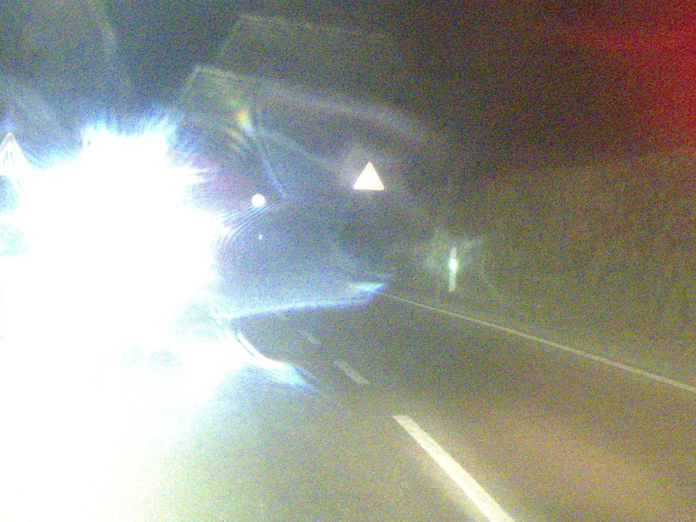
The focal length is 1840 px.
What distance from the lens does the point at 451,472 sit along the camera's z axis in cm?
1172

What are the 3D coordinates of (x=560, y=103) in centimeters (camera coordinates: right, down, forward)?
(532, -393, 4622)

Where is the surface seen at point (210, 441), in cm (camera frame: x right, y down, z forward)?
(-97, 127, 1296)

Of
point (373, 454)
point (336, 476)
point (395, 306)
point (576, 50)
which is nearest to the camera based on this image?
point (336, 476)

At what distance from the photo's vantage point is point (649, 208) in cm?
2593

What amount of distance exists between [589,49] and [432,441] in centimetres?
3121

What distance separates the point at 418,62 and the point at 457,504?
4044 cm

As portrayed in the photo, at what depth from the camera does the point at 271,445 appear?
1290 cm

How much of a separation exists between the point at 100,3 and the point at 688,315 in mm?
13192

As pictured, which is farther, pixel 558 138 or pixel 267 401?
pixel 558 138

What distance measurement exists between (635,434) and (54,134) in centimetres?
1938

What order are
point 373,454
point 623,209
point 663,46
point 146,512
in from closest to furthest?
point 146,512
point 373,454
point 623,209
point 663,46

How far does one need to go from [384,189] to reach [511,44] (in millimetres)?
5401

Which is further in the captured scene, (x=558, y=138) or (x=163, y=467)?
(x=558, y=138)

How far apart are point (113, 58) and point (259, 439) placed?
64.2 feet

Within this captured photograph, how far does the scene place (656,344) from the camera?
2206cm

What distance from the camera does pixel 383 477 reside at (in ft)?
36.5

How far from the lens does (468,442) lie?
13313 millimetres

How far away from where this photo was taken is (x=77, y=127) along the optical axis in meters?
31.7

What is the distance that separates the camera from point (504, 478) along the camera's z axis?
36.2ft

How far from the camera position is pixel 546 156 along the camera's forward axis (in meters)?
49.2

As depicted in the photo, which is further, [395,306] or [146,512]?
[395,306]

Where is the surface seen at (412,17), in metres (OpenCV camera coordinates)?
(1.75, -6.58, 50.14)
